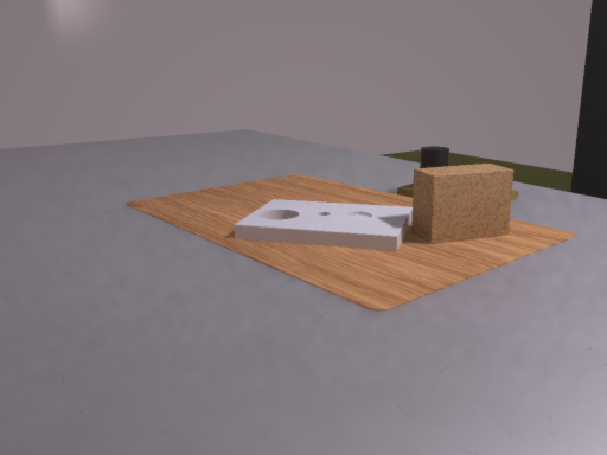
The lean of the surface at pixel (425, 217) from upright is 0°.
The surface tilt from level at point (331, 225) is 1°.
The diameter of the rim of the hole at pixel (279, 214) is 4.6 cm.
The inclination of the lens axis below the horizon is 16°.
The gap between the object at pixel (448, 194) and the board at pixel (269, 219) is 0.6 cm.
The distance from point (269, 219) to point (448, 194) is 19.3 cm.
